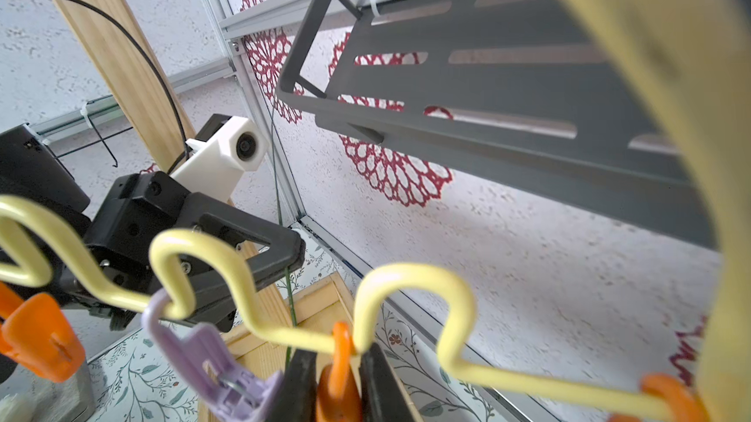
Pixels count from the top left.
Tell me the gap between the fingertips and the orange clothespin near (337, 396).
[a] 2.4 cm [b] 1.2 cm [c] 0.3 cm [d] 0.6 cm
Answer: a
